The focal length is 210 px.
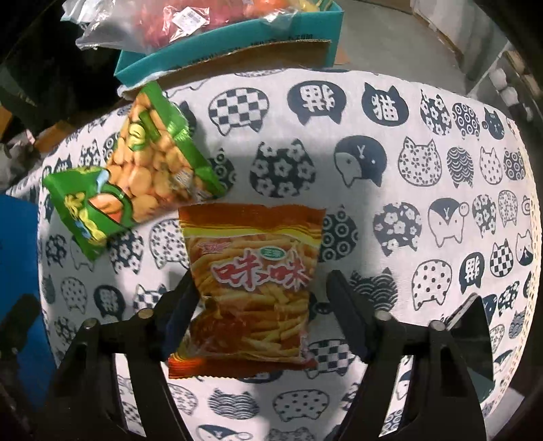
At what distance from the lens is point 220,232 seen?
0.09 meters

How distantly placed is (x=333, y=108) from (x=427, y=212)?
0.10 m

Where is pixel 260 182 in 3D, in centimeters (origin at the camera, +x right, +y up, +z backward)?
(-0.2, 2.3, -13.1)

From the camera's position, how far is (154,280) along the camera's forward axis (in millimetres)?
134

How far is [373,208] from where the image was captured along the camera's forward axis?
0.12 metres

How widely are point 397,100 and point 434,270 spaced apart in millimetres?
126

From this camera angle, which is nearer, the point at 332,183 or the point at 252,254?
the point at 252,254

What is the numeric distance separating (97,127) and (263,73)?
0.16 m

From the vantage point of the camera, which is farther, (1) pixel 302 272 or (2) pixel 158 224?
(2) pixel 158 224

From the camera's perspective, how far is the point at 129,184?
92 millimetres

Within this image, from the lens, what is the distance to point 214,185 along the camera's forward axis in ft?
0.41

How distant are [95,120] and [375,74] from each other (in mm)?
255

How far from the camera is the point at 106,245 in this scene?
139 millimetres

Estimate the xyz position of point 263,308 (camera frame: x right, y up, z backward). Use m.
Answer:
(0.000, -0.041, -0.090)

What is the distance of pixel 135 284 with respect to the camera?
135 mm

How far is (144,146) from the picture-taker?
0.09m

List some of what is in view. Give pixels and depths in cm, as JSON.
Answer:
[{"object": "orange snack bag", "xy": [253, 285], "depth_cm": 9.3}]

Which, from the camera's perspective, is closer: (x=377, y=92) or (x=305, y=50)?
(x=377, y=92)
